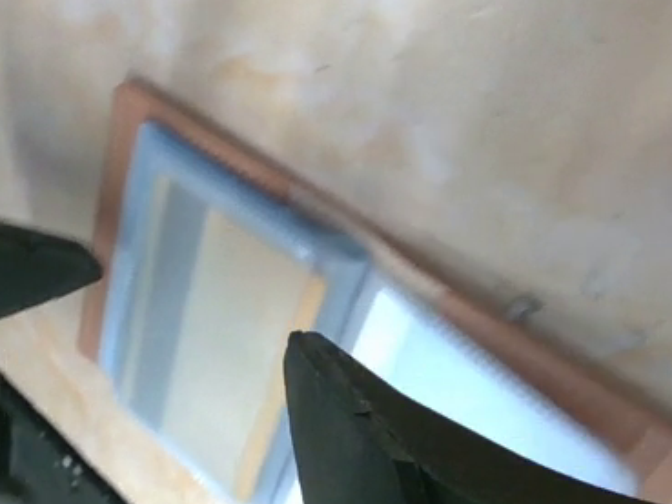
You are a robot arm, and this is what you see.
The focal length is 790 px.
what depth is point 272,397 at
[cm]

20.4 cm

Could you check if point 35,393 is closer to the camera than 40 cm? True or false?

true

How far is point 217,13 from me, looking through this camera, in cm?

18.2 cm

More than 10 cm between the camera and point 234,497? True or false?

true

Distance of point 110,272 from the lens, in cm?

23.6 cm

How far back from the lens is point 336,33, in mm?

167 mm

